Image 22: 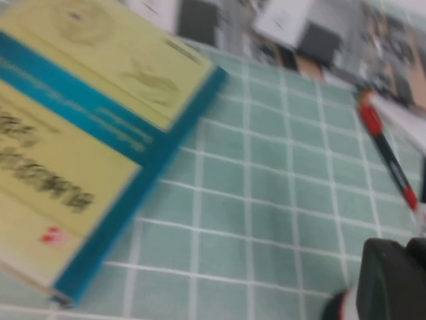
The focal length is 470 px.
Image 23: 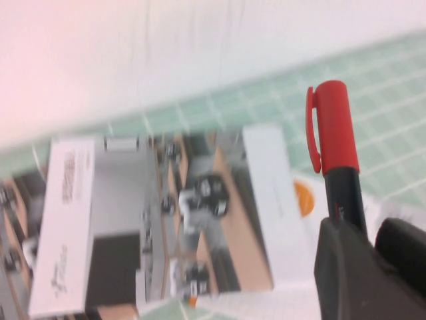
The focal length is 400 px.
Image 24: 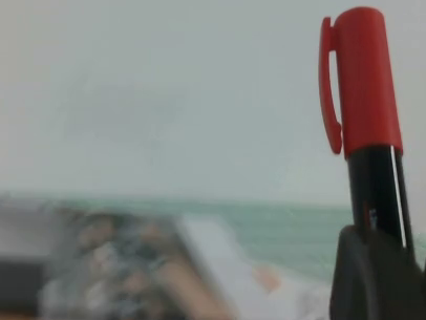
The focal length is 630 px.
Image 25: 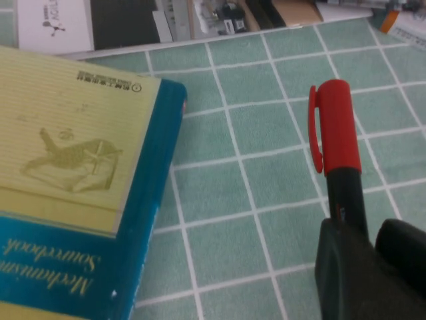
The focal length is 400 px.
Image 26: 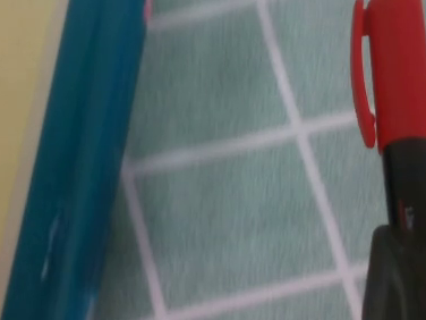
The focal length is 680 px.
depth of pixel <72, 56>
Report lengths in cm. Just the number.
15.7
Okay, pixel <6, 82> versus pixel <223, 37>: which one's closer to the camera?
pixel <6, 82>
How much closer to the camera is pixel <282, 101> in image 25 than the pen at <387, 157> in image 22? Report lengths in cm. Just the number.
21.3
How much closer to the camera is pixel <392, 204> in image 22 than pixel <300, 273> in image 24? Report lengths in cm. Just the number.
16.6
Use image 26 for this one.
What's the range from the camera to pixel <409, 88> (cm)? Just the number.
13.0
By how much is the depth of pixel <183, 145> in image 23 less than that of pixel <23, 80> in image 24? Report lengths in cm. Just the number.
10.2
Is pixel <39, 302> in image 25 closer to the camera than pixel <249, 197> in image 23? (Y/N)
Y
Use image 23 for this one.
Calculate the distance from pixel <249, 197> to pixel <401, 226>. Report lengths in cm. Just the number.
37.7
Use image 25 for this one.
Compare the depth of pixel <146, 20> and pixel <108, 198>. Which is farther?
pixel <146, 20>
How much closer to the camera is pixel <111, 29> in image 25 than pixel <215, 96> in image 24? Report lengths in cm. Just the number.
41.9
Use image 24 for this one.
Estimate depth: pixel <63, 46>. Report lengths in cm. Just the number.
63.3
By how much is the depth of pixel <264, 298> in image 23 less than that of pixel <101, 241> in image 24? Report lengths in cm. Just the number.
13.1
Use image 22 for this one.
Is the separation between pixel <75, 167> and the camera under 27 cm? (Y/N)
N
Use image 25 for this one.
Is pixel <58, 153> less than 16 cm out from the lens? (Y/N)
N
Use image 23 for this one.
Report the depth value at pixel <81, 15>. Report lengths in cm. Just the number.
41.9
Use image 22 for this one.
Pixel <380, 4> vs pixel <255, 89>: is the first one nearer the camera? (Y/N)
N
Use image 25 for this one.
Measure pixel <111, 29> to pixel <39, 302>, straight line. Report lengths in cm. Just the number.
20.7
